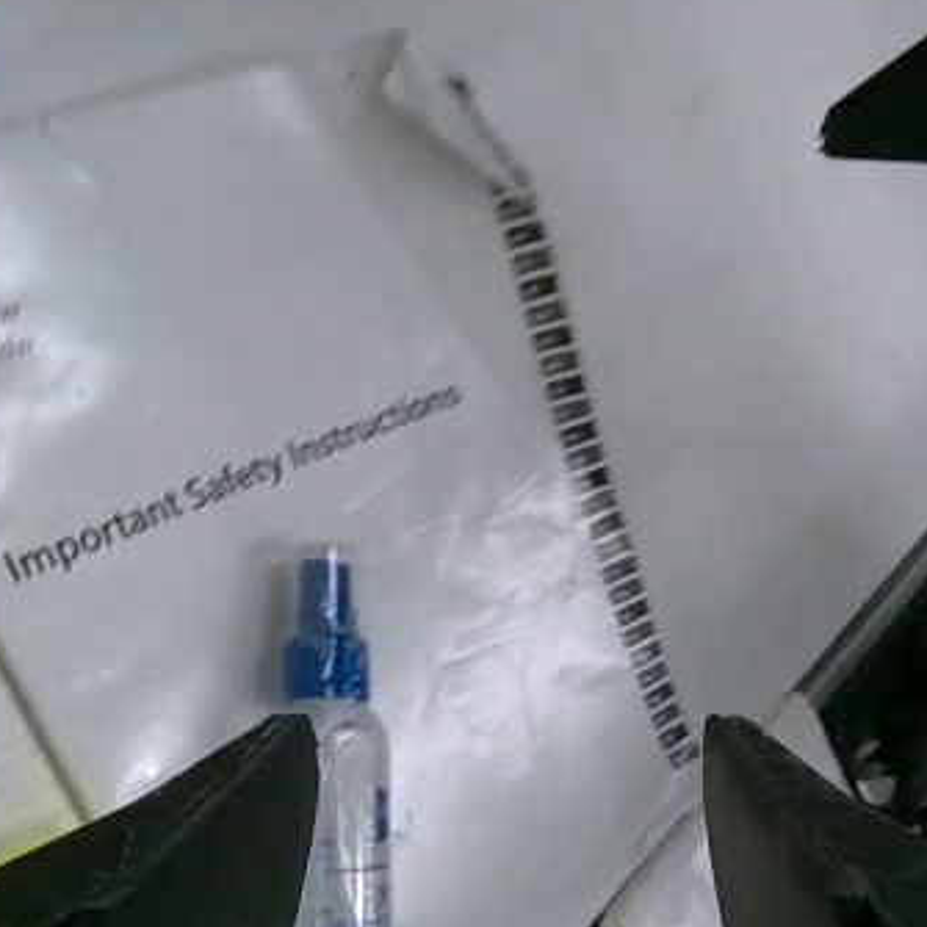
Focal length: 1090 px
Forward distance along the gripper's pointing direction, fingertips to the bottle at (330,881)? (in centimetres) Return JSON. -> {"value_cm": 3.4}
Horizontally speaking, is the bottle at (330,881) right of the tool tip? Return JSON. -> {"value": false}
